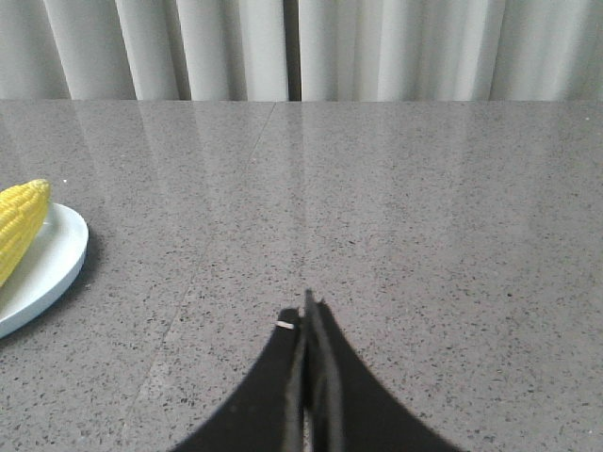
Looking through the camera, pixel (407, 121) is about 62 cm away.
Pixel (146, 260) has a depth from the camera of 39 cm.
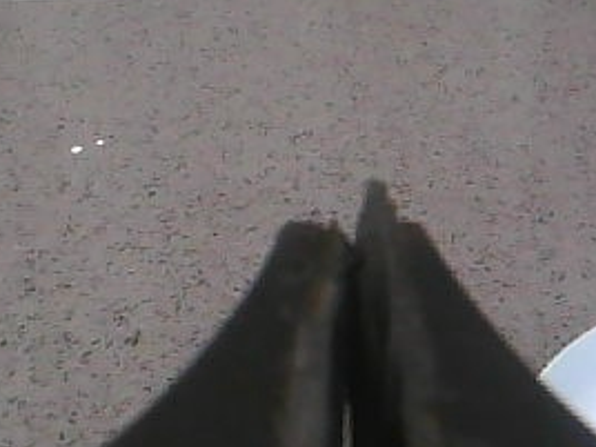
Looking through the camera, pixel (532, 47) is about 60 cm away.
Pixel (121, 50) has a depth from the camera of 63 cm.
